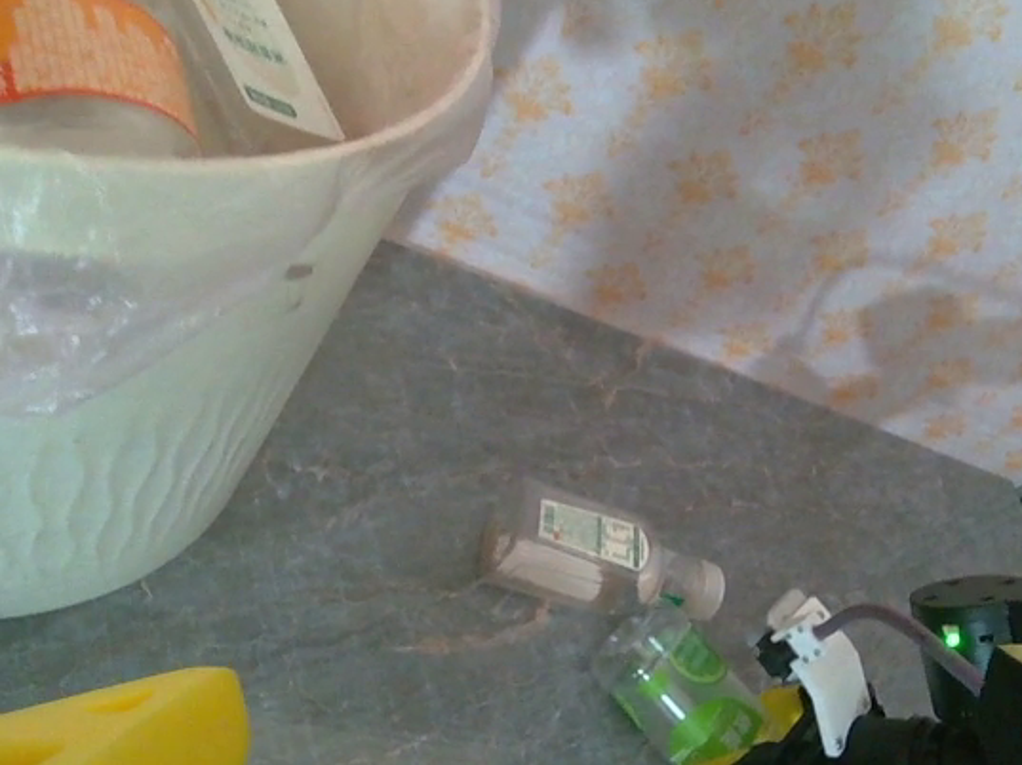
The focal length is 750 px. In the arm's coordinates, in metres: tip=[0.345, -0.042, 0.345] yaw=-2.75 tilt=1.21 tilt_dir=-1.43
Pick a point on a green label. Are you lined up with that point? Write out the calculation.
Green label: pixel (726, 725)
Spot straight below the gripper: below the image
Error right in the image ~ 0.256 m
Error up in the image ~ 0.101 m
Image right, in the arm's axes = (cos(yaw), sin(yaw)) = (cos(-2.75), sin(-2.75)) = (-0.924, -0.382)
Image up, in the arm's axes = (-sin(yaw), cos(yaw)) = (0.382, -0.924)
Move = error right * image right + error up * image up = 0.256 * (-0.924, -0.382) + 0.101 * (0.382, -0.924) = (-0.198, -0.191) m
Goal = tip + move = (0.345, -0.042) + (-0.198, -0.191) = (0.147, -0.233) m
Length of the move = sqrt((-0.198)**2 + (-0.191)**2) = 0.275 m
Lined up (within 0.02 m)? 0.275 >= 0.02, so no
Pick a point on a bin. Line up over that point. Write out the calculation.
Bin: pixel (196, 278)
Spot straight below the gripper: below the image
Error right in the image ~ -0.069 m
Error up in the image ~ 0.100 m
Image right, in the arm's axes = (cos(yaw), sin(yaw)) = (cos(-2.75), sin(-2.75)) = (-0.924, -0.382)
Image up, in the arm's axes = (-sin(yaw), cos(yaw)) = (0.382, -0.924)
Move = error right * image right + error up * image up = -0.069 * (-0.924, -0.382) + 0.100 * (0.382, -0.924) = (0.102, -0.066) m
Goal = tip + move = (0.345, -0.042) + (0.102, -0.066) = (0.447, -0.108) m
Length of the move = sqrt(0.102**2 + (-0.066)**2) = 0.121 m
Lined up to begin with (within 0.02 m)? 0.121 >= 0.02, so no
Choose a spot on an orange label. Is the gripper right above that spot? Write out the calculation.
Orange label: pixel (73, 37)
Spot straight below the gripper: below the image
Error right in the image ~ -0.116 m
Error up in the image ~ 0.152 m
Image right, in the arm's axes = (cos(yaw), sin(yaw)) = (cos(-2.75), sin(-2.75)) = (-0.924, -0.382)
Image up, in the arm's axes = (-sin(yaw), cos(yaw)) = (0.382, -0.924)
Move = error right * image right + error up * image up = -0.116 * (-0.924, -0.382) + 0.152 * (0.382, -0.924) = (0.165, -0.096) m
Goal = tip + move = (0.345, -0.042) + (0.165, -0.096) = (0.510, -0.138) m
Length of the move = sqrt(0.165**2 + (-0.096)**2) = 0.191 m
Lined up (within 0.02 m)? 0.191 >= 0.02, so no
